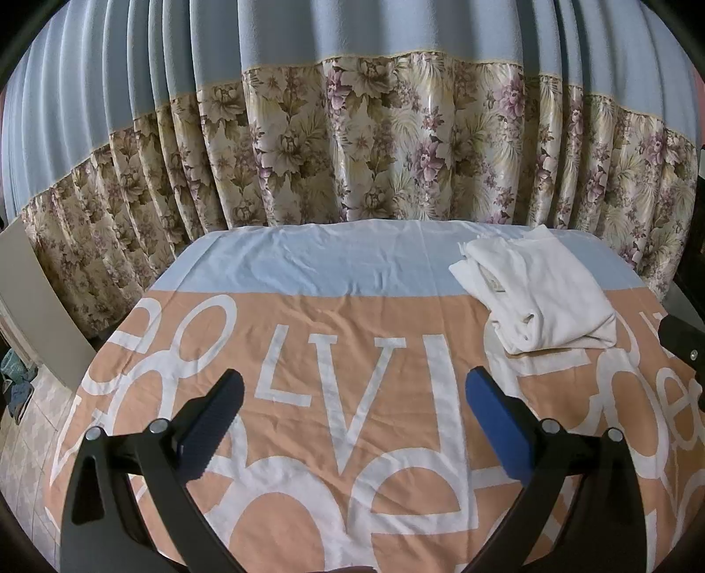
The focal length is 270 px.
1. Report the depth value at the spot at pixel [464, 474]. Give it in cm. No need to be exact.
I'd say 17 cm.
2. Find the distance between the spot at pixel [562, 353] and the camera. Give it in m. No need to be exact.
Looks like 0.25 m.
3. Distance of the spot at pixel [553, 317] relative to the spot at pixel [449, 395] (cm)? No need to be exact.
It comes to 15 cm.
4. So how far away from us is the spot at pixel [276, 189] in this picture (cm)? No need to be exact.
Its depth is about 67 cm.
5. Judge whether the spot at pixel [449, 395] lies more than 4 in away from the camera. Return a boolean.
True
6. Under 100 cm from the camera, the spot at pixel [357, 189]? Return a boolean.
True
